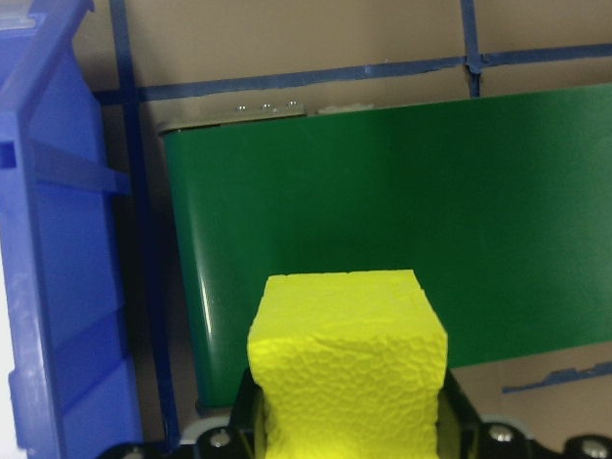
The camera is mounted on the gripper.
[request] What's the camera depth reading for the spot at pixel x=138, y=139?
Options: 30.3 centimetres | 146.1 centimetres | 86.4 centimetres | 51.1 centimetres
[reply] 30.3 centimetres
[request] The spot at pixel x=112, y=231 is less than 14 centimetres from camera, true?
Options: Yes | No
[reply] No
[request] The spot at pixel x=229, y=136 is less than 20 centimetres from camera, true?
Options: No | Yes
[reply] No
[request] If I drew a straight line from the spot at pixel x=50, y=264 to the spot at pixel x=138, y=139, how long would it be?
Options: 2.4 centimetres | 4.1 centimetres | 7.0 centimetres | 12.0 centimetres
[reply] 12.0 centimetres
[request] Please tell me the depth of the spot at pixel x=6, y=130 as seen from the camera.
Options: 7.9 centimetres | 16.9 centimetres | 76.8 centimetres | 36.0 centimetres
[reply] 16.9 centimetres
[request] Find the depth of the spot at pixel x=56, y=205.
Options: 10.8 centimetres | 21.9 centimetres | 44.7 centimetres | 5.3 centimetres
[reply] 21.9 centimetres
